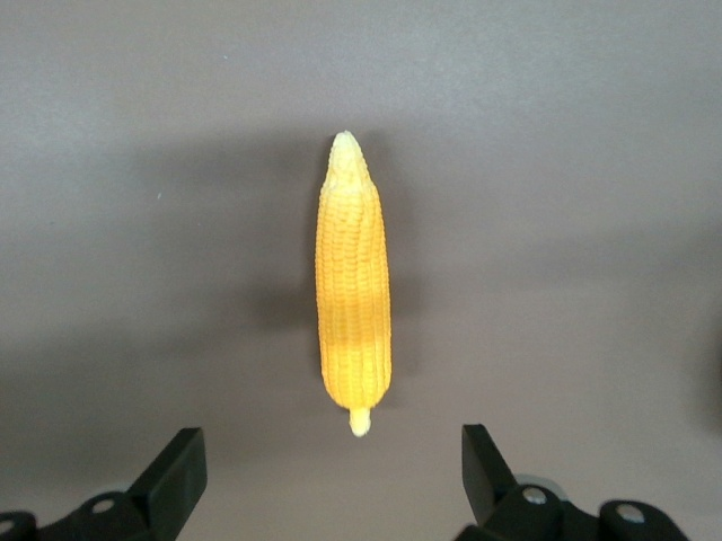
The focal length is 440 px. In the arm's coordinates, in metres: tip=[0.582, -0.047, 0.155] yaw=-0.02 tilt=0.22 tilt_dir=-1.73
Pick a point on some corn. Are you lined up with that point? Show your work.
Corn: pixel (354, 304)
Spot straight below the gripper: (350, 303)
Gap right in the picture: about 0.002 m
Gap up in the picture: about -0.002 m
Picture right, in the arm's axes = (cos(yaw), sin(yaw)) = (cos(-0.02), sin(-0.02)) = (1.000, -0.020)
Picture up, in the arm's axes = (-sin(yaw), cos(yaw)) = (0.020, 1.000)
Move = gap right * picture right + gap up * picture up = 0.002 * (1.000, -0.020) + (-0.002) * (0.020, 1.000) = (0.002, -0.002) m
Goal = tip + move = (0.582, -0.047) + (0.002, -0.002) = (0.584, -0.049) m
Distance to move = sqrt(0.002^2 + (-0.002)^2) = 0.003 m
Lined up (within 0.02 m)? 0.003 < 0.02, so yes
